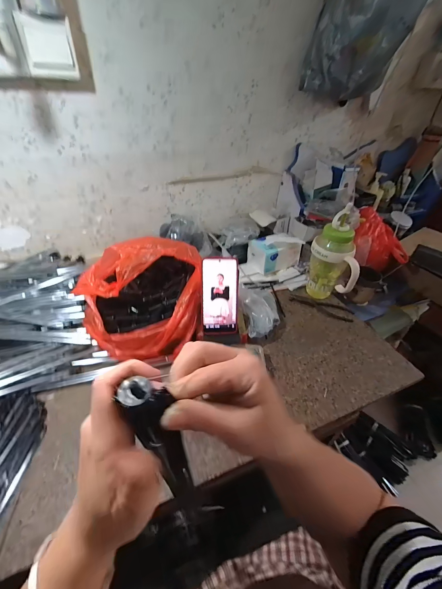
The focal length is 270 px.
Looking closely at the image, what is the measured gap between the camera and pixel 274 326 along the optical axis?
2.214 feet

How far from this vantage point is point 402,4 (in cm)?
55.3

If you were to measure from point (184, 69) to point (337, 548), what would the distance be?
88.4 centimetres

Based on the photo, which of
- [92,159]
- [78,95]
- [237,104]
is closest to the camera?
[78,95]

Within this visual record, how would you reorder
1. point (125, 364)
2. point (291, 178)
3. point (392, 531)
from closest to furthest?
point (125, 364) → point (392, 531) → point (291, 178)

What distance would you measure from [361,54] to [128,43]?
540 mm

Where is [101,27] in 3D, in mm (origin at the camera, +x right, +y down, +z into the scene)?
(-237, -529, 533)

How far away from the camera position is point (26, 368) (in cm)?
55.7

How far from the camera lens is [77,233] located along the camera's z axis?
0.777 metres

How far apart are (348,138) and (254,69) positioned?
0.415 meters

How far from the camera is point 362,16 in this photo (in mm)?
604

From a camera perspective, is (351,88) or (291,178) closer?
(351,88)

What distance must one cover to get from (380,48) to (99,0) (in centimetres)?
60.8

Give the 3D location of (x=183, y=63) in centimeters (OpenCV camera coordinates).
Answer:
(-8.7, -53.4, 62.1)

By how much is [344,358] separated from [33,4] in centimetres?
89.7

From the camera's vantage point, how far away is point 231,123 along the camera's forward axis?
76.1 centimetres

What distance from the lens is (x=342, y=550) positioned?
10.53 inches

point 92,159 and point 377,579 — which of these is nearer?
point 377,579

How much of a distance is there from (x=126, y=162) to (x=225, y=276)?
0.412 metres

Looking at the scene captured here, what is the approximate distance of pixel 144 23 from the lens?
21.81 inches

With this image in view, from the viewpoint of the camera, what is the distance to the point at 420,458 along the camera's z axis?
1126 millimetres

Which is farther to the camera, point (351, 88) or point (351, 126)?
point (351, 126)

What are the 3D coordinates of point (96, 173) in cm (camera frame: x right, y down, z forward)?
(-31.8, -31.0, 68.7)
